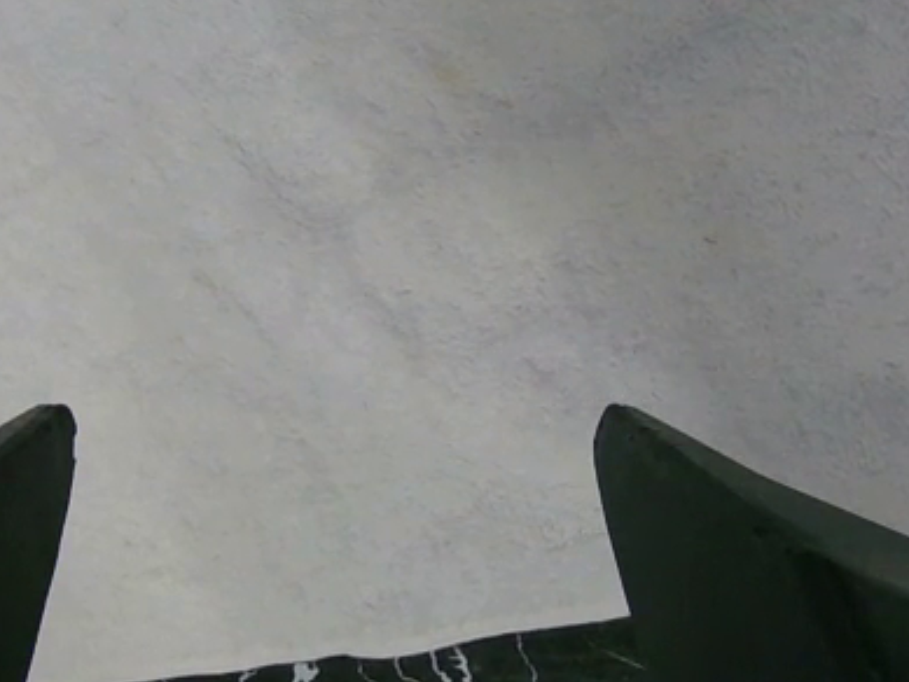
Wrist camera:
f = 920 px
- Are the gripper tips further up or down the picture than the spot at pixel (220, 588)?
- The gripper tips are further up in the picture.
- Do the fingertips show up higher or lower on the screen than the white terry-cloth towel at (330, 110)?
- The fingertips are lower in the 2D image.
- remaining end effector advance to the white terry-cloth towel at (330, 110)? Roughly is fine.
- 14 centimeters along the approach axis.
